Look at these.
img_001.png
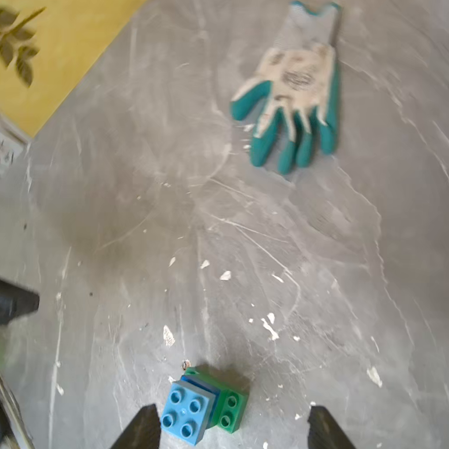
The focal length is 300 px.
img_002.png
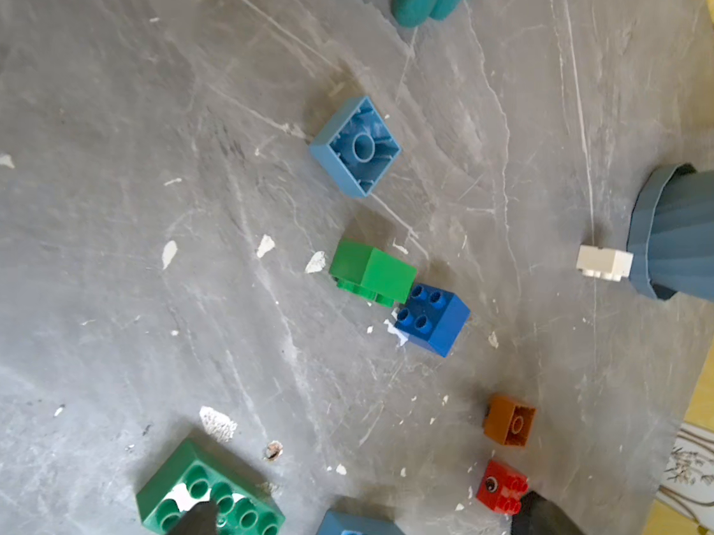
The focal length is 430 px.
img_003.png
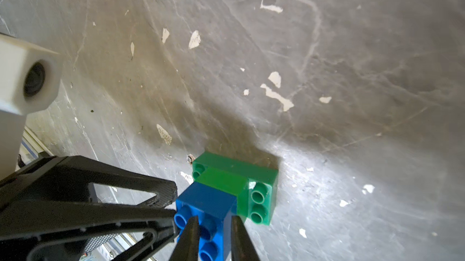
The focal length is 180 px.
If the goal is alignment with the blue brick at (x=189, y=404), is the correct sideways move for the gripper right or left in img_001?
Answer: Left.
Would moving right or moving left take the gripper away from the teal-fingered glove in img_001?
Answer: Left.
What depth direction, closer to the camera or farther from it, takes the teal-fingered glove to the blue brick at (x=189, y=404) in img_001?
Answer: Closer.
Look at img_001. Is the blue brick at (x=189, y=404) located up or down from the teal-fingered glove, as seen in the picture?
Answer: Down.
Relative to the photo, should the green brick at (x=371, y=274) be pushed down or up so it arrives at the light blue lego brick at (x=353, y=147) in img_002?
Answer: Up.
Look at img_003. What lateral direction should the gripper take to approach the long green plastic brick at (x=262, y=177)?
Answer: Right.
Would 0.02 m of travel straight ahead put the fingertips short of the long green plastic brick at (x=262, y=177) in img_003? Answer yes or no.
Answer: Yes.
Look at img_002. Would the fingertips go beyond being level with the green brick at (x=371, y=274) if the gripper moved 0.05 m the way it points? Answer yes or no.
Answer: No.
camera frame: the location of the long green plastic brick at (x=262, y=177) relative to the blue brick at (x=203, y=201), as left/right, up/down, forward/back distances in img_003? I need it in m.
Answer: Right by 0.040 m, up by 0.007 m and forward by 0.022 m.
